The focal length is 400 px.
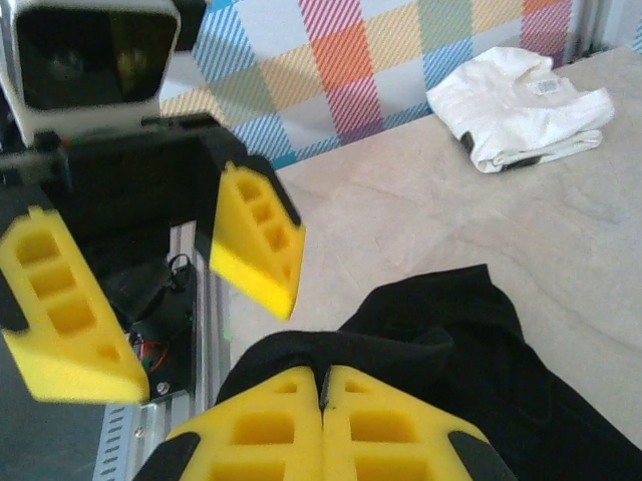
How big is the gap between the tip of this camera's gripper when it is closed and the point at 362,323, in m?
0.315

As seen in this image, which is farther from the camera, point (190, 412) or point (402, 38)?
point (402, 38)

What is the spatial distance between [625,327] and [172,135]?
1.366ft

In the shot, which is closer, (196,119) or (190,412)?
(196,119)

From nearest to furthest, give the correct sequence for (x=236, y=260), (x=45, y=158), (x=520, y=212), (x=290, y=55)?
(x=45, y=158) → (x=236, y=260) → (x=520, y=212) → (x=290, y=55)

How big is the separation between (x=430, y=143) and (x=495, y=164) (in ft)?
0.406

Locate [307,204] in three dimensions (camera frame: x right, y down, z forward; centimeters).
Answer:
(-1.3, -5.7, 60.5)

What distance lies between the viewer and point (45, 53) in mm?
113

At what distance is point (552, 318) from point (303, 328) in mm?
261

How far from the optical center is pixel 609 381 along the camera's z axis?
1.103ft

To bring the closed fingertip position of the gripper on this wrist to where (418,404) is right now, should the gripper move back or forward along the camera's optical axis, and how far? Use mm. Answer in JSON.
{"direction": "back", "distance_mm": 21}

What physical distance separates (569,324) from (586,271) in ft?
0.222

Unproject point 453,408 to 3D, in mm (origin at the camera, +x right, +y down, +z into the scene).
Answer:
(113, 136, 320)

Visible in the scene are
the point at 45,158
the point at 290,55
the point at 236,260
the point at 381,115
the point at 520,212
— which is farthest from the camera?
the point at 381,115

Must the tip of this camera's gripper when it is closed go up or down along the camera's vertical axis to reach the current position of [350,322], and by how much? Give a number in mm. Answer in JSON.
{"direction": "down", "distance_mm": 48}

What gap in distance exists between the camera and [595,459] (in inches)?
10.90

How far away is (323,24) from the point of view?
0.591 m

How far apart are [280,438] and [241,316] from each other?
44.3cm

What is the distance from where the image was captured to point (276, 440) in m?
0.072

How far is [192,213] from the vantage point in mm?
195

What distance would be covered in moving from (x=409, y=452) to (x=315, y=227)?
511 mm

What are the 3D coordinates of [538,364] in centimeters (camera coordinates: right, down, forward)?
(18.5, 10.2, 32.5)

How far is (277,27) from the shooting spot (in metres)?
0.580

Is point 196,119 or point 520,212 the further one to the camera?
point 520,212

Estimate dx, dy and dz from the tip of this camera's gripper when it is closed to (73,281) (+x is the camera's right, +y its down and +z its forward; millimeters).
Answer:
(-75, -23, 25)

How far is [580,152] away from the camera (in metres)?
0.512

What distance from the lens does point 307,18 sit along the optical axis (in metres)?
0.580
